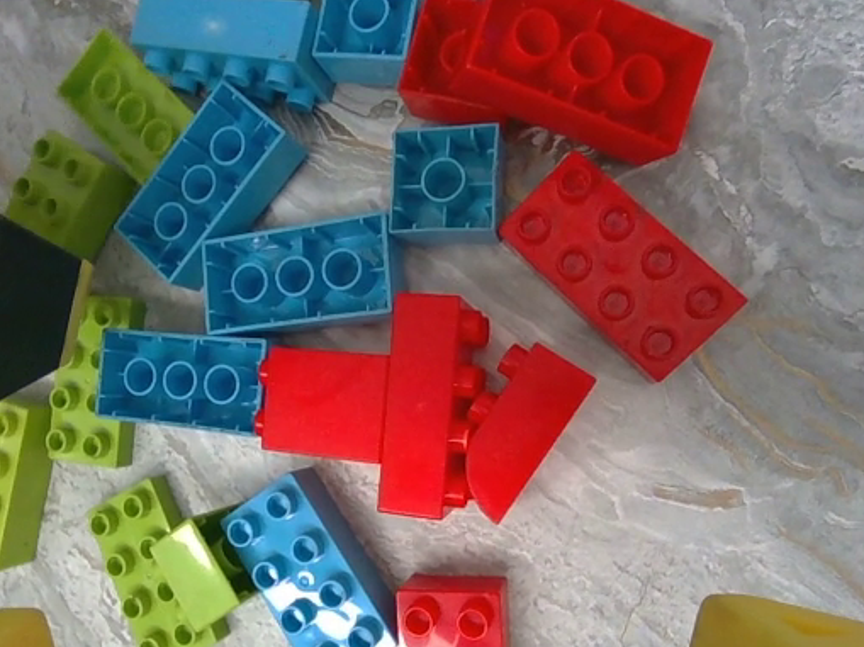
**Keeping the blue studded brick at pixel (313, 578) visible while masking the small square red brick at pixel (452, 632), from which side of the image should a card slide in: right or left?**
right

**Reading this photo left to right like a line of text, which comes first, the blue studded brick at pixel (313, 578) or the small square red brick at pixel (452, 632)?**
the blue studded brick

